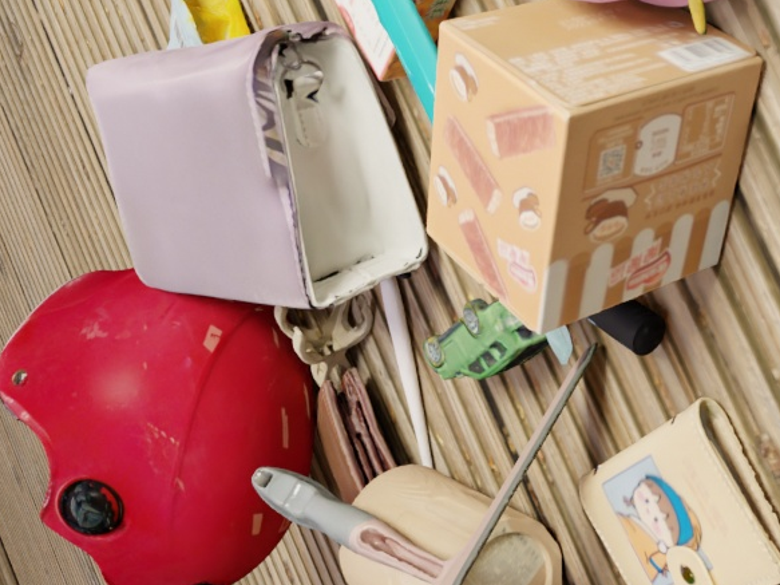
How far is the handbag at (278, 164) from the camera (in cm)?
69.4
